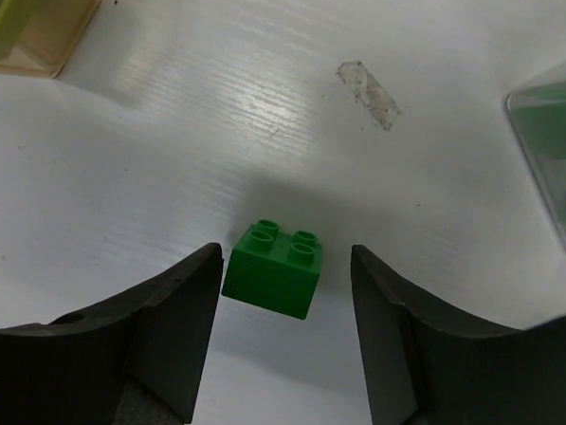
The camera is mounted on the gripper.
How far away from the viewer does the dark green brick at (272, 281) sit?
~0.131 metres.

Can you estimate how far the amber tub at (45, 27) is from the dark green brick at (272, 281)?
~0.120 metres.

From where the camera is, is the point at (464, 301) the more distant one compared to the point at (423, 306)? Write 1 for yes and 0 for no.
1

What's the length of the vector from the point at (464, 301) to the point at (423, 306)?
~0.087 metres.

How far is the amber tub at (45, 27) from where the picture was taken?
~0.133 metres.

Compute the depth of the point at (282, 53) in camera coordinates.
~0.141 metres.

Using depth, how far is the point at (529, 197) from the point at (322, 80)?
~0.094 metres.

